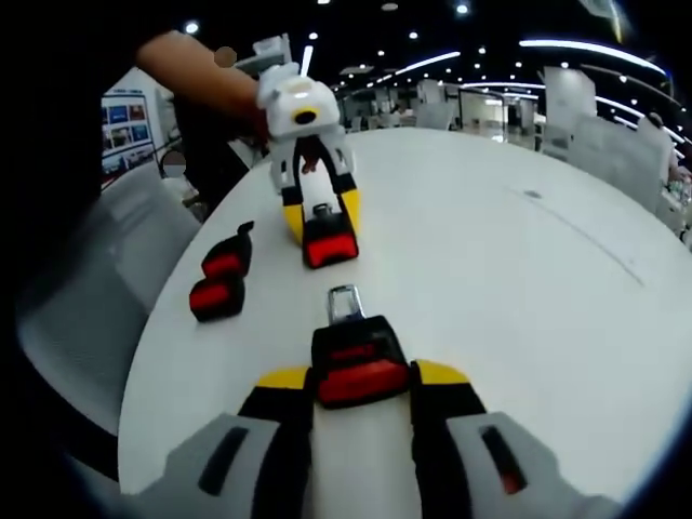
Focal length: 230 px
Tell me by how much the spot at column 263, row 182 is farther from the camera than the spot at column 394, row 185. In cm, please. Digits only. 20.1
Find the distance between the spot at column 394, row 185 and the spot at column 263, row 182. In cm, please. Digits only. 39.6
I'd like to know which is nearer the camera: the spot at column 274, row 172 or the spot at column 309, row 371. spot at column 309, row 371
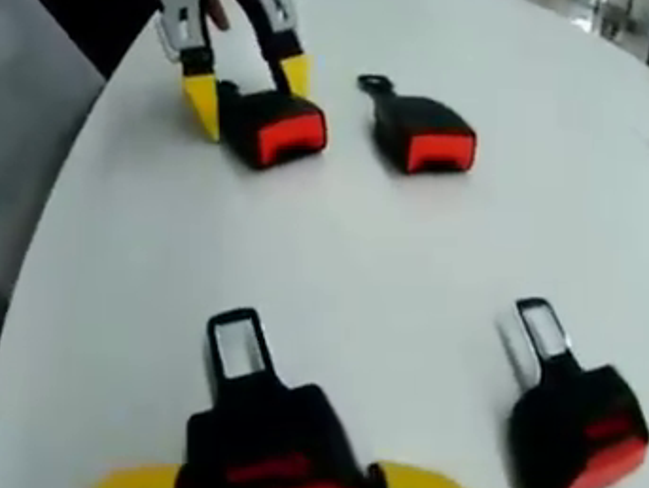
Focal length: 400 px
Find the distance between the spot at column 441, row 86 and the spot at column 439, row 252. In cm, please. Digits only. 22.5
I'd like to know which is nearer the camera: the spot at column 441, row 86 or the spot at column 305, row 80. spot at column 305, row 80
